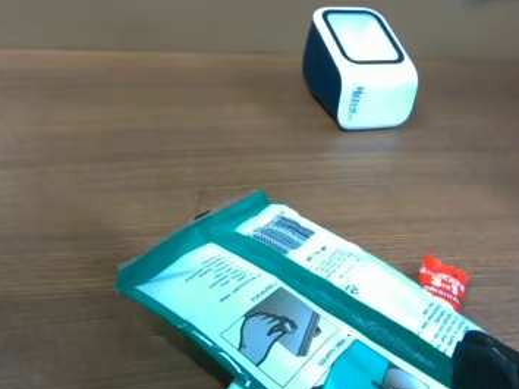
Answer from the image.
**Question:** The green packet at (x=339, y=361): how far above or below the gripper axis, as the wrist camera sees it (millimeters)? Return JSON. Use signs: + is down.
**Answer:** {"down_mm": 98}

**Question:** Along the approach direction, how far is the green packet at (x=339, y=361) past the fingertips (millimeters)? Return JSON.
**Answer:** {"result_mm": 95}

**Question:** Determine the left-right offset of the green packet at (x=339, y=361) from the fingertips. (Unit: millimeters) Return JSON. Positive means right.
**Answer:** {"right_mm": 62}

